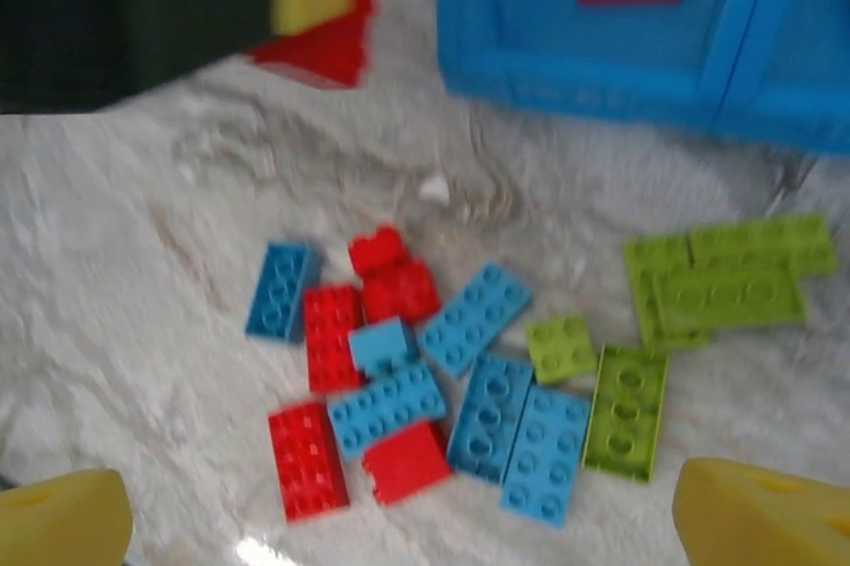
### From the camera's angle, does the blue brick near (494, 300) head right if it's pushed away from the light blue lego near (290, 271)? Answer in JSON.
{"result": "yes"}

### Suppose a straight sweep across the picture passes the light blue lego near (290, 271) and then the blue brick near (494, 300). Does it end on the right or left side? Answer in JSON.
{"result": "right"}

